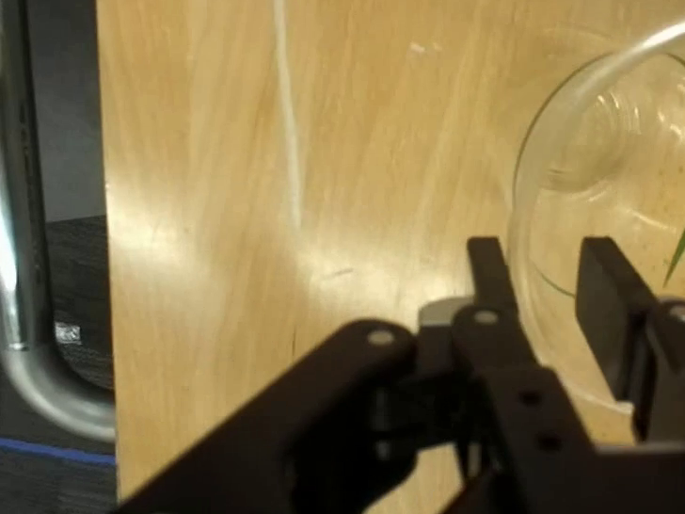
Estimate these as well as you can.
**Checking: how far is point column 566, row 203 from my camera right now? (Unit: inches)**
Its depth is about 10.0in.

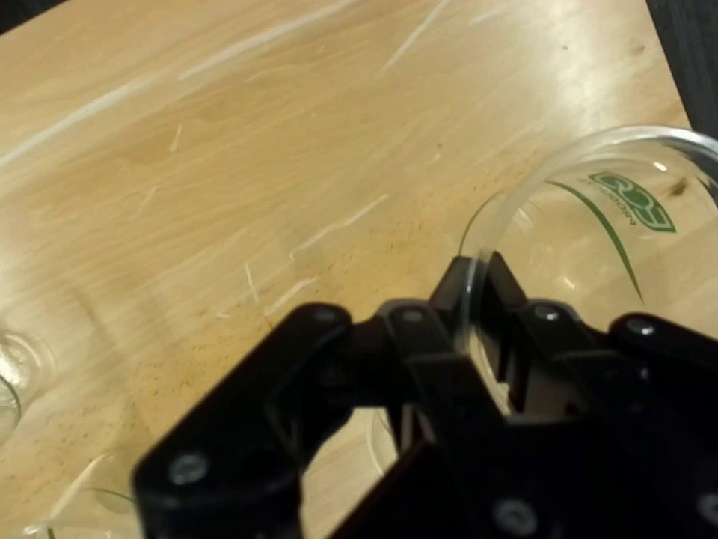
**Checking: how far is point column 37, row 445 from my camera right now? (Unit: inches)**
Its depth is about 14.5in.

